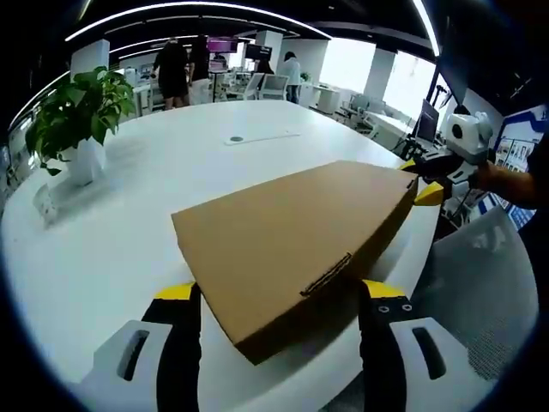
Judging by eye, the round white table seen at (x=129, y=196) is 28 cm from the camera.
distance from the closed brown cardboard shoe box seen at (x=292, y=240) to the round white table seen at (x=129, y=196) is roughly 37 cm
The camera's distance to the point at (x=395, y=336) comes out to 5 cm.
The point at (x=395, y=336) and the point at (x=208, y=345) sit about 20 cm from each other.
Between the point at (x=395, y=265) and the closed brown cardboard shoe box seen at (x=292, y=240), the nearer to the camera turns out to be the closed brown cardboard shoe box seen at (x=292, y=240).
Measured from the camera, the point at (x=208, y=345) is 15 cm away.
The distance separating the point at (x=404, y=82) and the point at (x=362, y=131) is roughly 202 cm.
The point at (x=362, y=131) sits 374 cm from the camera.
